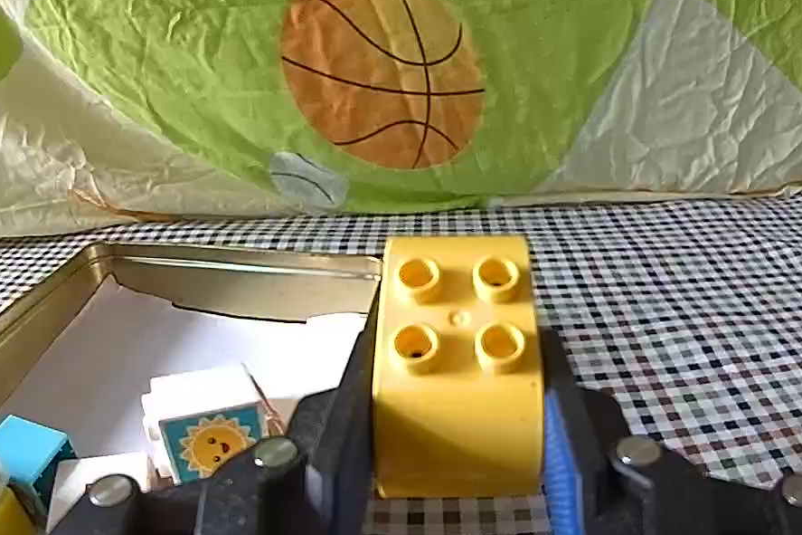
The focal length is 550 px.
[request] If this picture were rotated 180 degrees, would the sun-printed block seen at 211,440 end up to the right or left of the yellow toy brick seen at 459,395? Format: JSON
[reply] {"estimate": "right"}
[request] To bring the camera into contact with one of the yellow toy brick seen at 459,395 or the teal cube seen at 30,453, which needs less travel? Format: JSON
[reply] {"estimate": "the yellow toy brick"}
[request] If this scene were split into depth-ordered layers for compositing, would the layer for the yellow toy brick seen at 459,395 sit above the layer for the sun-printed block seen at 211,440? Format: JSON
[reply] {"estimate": "yes"}
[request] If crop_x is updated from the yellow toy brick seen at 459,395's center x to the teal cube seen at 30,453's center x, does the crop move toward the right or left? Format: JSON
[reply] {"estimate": "left"}
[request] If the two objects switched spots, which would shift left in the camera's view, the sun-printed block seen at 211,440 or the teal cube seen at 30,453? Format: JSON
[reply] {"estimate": "the sun-printed block"}
